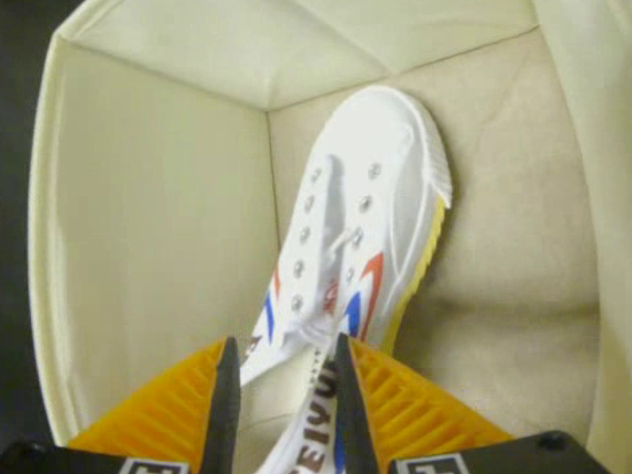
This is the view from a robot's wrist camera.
**Which one's nearer, the open cream fabric storage box @ (146, 218) or pixel (77, 325)?**
pixel (77, 325)

**Next, the distance between the open cream fabric storage box @ (146, 218) and pixel (401, 3).**
about 0.160m

**Find the depth of pixel (541, 371).**
about 0.205m

**What's the range from the camera to pixel (506, 227)?**
about 0.219m

**Estimate the true distance between pixel (77, 325) and pixel (39, 121).**
about 0.098m

